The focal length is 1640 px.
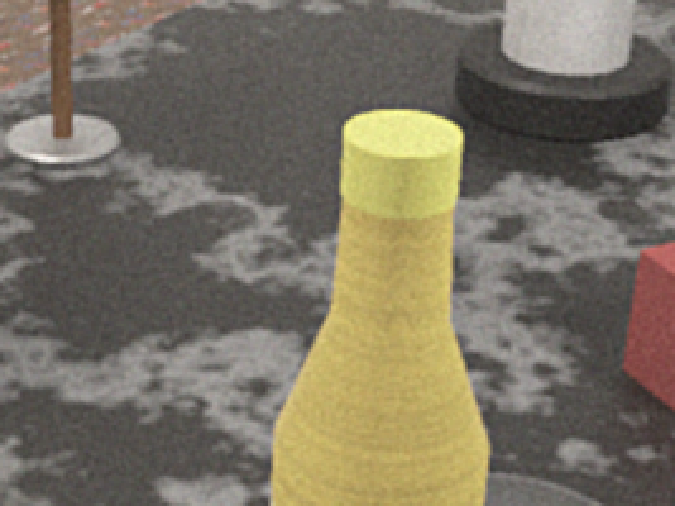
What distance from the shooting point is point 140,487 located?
672mm

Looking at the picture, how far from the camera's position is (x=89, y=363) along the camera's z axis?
0.754 metres

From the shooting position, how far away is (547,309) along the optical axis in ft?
2.700

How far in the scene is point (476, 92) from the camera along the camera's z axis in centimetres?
102.6

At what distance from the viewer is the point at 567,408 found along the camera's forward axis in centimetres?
74.4

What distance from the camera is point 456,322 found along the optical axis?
0.807m

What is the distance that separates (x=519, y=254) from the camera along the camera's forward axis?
2.871ft

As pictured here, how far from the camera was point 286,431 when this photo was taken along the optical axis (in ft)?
1.492

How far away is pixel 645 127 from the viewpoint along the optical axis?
1022mm
